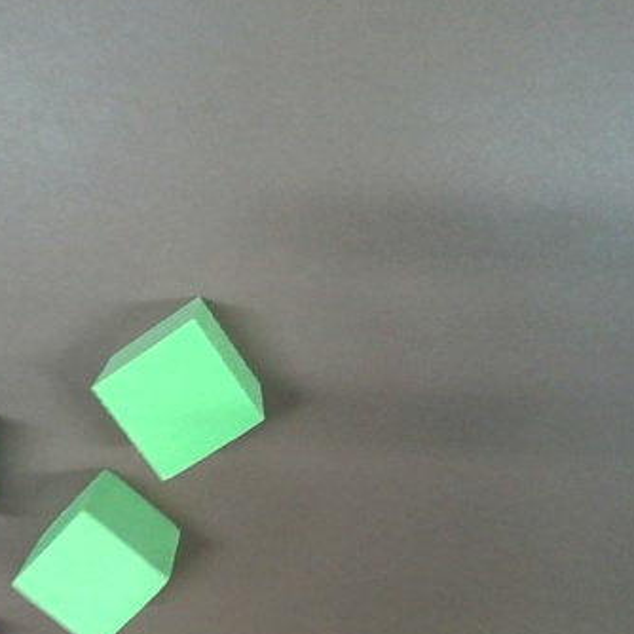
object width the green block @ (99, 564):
8.1 centimetres
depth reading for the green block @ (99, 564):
38.2 centimetres
